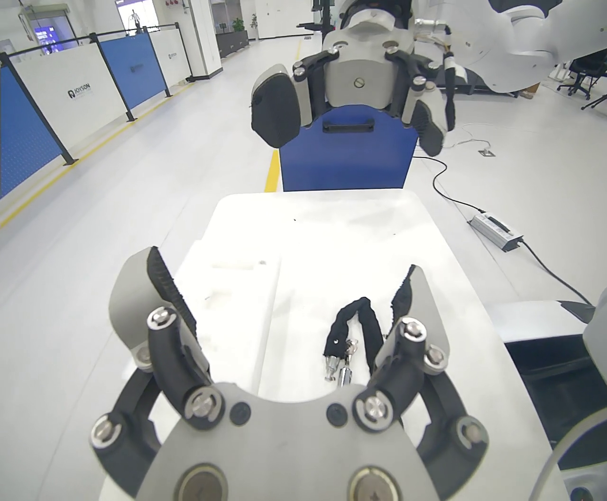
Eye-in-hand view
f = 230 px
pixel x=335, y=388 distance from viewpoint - 33.5 cm.
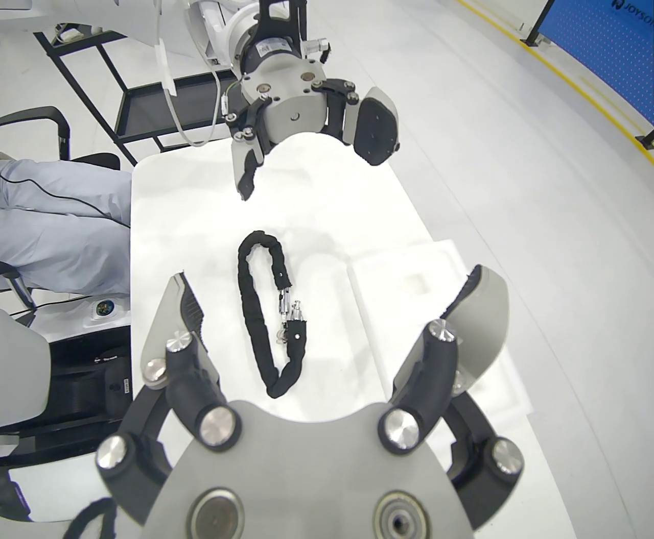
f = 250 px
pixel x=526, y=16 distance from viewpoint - 226.2 cm.
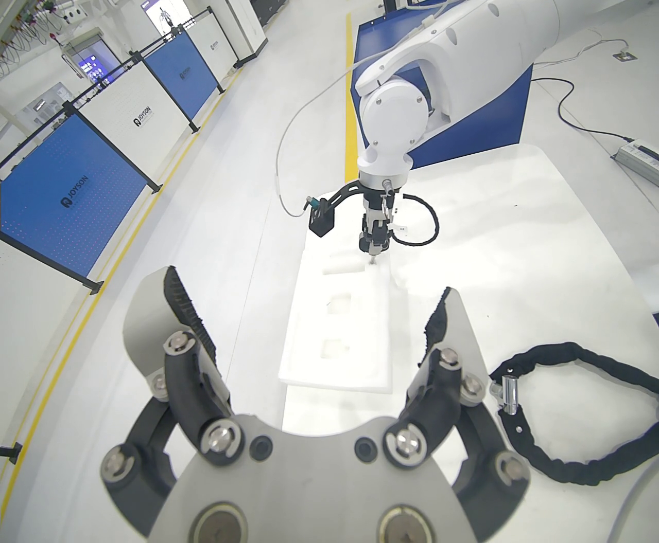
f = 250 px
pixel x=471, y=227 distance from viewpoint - 51.3 cm.
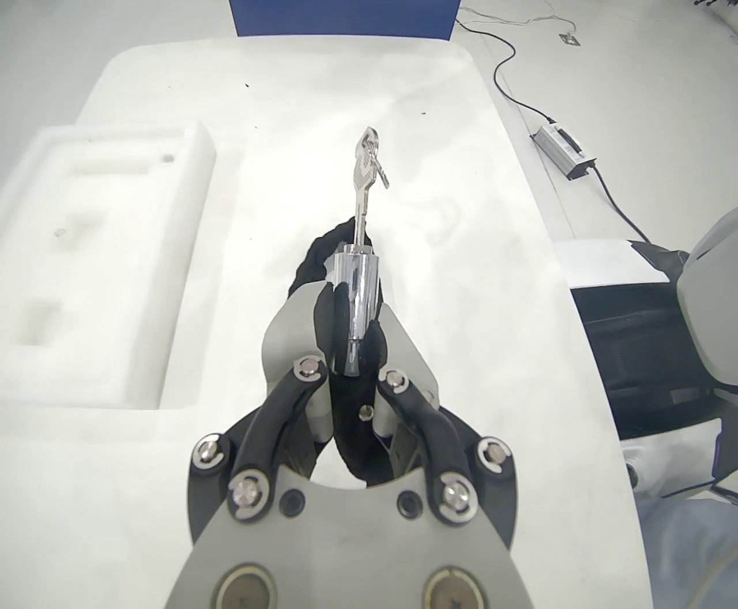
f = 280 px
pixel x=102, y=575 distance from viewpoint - 18.0 cm.
